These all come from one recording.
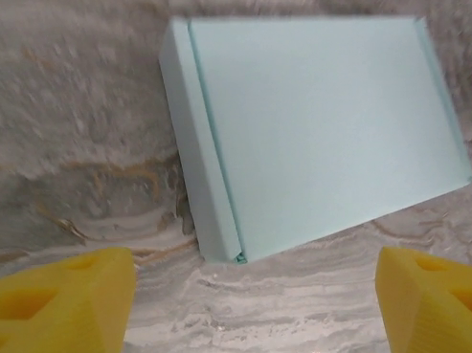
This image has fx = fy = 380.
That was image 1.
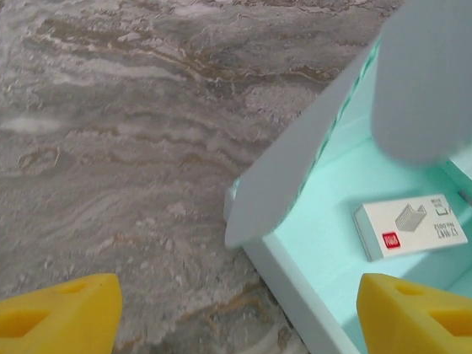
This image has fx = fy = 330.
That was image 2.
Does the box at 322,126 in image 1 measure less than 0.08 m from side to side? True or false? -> False.
